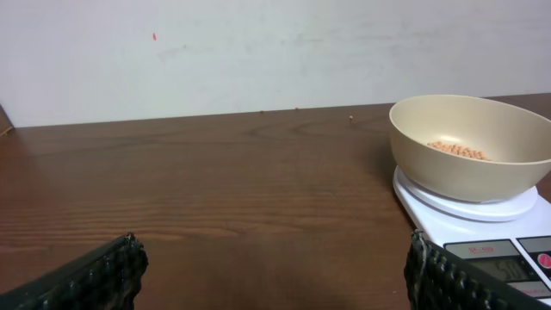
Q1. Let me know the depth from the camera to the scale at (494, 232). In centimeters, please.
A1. 27.5

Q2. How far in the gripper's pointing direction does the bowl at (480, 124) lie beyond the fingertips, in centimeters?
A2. 26.9

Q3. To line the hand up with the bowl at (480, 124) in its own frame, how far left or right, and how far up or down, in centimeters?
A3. right 26.3; down 4.9

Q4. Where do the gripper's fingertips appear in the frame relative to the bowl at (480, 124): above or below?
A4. below

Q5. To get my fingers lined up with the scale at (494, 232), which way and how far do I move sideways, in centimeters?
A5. right 21.6

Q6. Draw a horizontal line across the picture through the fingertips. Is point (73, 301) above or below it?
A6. below

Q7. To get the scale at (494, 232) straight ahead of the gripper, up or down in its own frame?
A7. down

